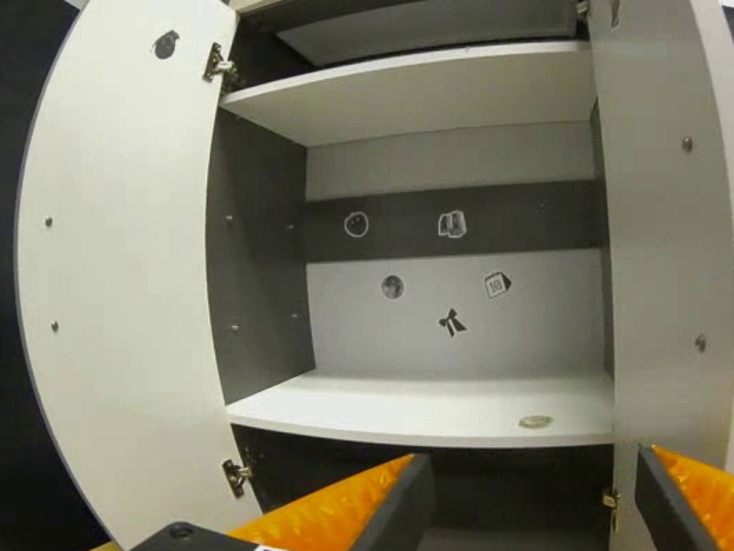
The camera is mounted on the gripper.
the spot at 701,340 depth (from camera):
143 mm
the spot at 250,36 depth (from camera):
548 mm
the spot at 653,345 depth (from camera):
220 mm
the spot at 284,68 depth (from camera):
659 mm
the spot at 464,482 depth (from camera):
616 mm
